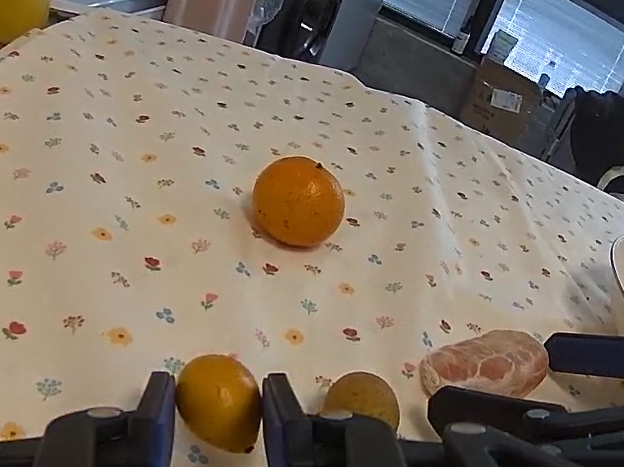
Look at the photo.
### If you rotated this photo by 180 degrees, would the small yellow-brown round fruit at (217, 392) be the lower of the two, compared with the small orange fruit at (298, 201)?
No.

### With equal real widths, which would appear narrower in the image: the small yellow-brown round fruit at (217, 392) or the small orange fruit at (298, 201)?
The small orange fruit.

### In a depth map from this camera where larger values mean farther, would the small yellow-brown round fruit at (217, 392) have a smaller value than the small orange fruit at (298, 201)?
Yes.

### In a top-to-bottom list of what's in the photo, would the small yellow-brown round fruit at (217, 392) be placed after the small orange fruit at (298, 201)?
Yes.

